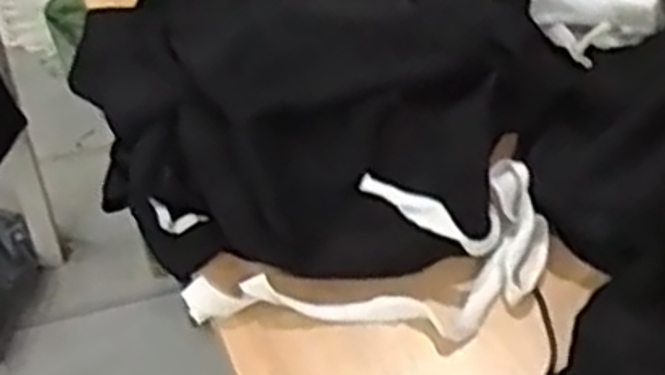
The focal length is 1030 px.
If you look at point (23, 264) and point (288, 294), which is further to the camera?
point (23, 264)

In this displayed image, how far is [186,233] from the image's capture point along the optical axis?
799mm

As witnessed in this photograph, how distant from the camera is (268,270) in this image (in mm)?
788

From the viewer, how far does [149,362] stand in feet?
5.008

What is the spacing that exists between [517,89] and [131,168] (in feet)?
1.051

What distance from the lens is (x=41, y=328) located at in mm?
1665

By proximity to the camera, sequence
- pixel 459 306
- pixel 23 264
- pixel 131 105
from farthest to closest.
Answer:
1. pixel 23 264
2. pixel 131 105
3. pixel 459 306

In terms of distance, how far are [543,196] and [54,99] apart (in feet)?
4.648

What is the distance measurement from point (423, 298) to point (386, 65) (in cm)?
18.3

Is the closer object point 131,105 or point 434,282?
point 434,282

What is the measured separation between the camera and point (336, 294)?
30.62 inches

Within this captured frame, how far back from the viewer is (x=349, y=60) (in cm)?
81.4

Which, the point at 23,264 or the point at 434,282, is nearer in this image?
the point at 434,282

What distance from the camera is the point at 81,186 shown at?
1897 millimetres

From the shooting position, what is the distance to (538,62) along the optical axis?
2.749 feet

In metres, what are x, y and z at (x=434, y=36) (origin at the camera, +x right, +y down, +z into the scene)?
(0.082, -0.121, 0.827)

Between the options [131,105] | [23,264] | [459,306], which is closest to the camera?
[459,306]

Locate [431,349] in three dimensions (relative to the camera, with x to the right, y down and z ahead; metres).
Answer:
(0.072, 0.117, 0.747)

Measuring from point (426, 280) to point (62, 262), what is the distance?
1099 mm

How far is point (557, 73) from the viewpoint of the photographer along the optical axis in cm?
85.6

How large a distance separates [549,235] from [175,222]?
0.951ft

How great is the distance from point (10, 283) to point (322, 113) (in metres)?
1.035

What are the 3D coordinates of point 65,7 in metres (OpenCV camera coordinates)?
(-0.351, -0.236, 1.363)
